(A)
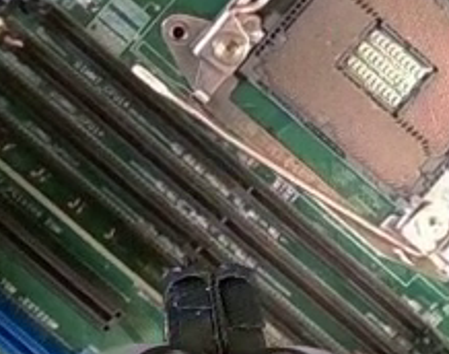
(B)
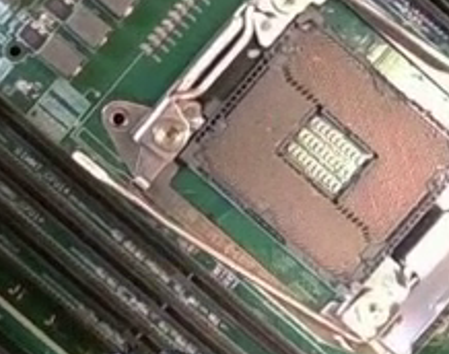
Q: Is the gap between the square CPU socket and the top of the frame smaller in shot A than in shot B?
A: yes
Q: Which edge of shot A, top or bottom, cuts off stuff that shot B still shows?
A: top
